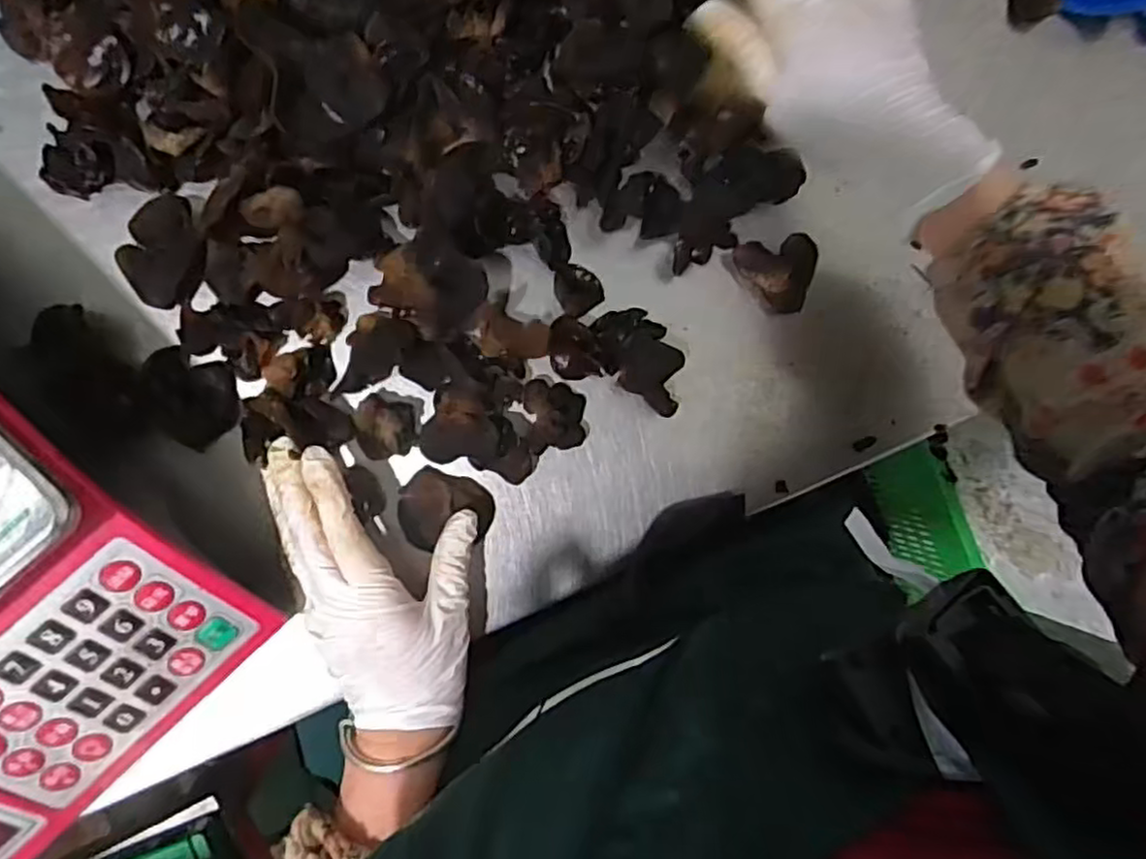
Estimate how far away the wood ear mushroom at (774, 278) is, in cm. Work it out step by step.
Endpoints: (730, 259), (818, 259)
Actual size ≈ 5.0 cm
Size in pixels = 818 - 730 = 88 px
Focal length ≈ 700 px
Distance = focal length · actual size / size in pixels = 700 · 5.0 / 88 = 39.8 cm
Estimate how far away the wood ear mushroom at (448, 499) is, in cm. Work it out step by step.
Endpoints: (397, 509), (495, 509)
Actual size ≈ 5.3 cm
Size in pixels = 495 - 397 = 98 px
Distance = focal length · actual size / size in pixels = 700 · 5.3 / 98 = 37.9 cm
